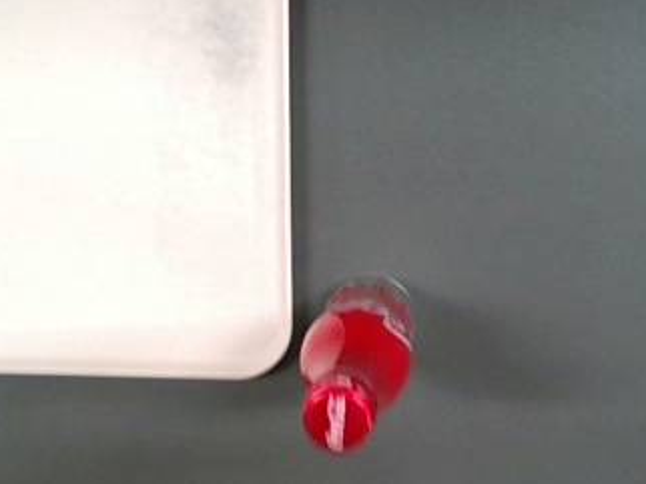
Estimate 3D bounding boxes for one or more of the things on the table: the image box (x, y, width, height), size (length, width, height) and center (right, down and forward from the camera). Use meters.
- red bottle: [299, 277, 114, 177], [0.045, 0.043, 0.178], [0.019, 0.044, 0.369] m

